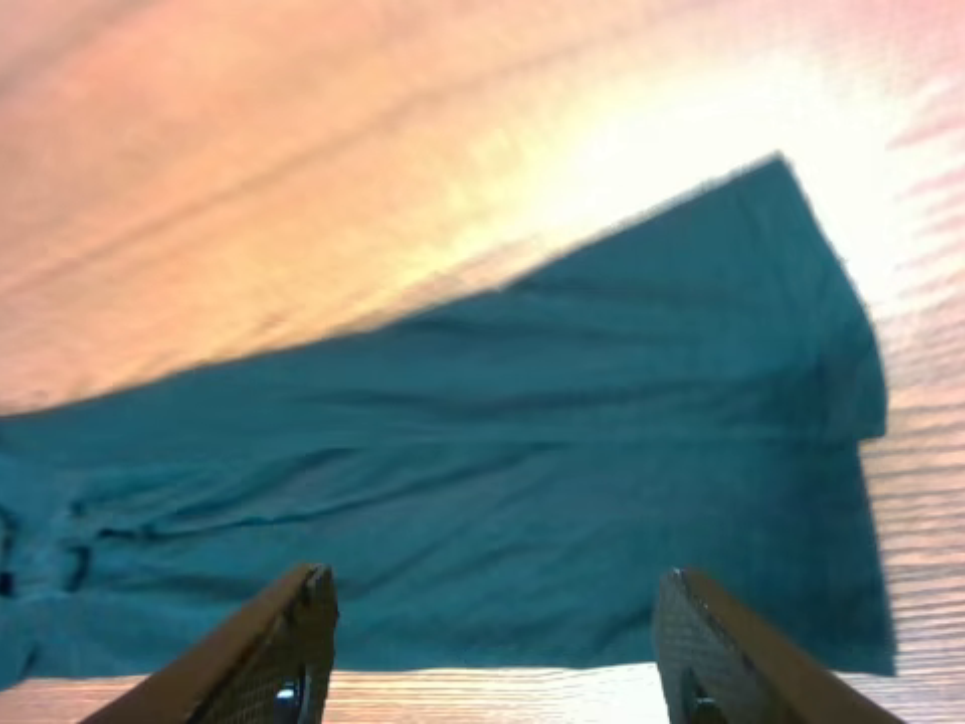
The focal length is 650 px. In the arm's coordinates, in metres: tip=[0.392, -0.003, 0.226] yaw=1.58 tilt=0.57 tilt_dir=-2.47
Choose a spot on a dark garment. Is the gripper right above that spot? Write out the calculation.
Dark garment: pixel (590, 431)
Spot straight below the gripper: (672, 436)
Offset right in the image: about -0.040 m
Offset up in the image: about 0.001 m
Image right, in the arm's axes = (cos(yaw), sin(yaw)) = (cos(1.58), sin(1.58)) = (-0.009, 1.000)
Image up, in the arm's axes = (-sin(yaw), cos(yaw)) = (-1.000, -0.009)
Move = offset right * image right + offset up * image up = -0.040 * (-0.009, 1.000) + 0.001 * (-1.000, -0.009) = (-0.001, -0.040) m
Goal = tip + move = (0.392, -0.003) + (-0.001, -0.040) = (0.391, -0.043) m
Distance to move = sqrt((-0.001)^2 + (-0.040)^2) = 0.040 m
Lined up (within 0.02 m)? 0.040 >= 0.02, so no
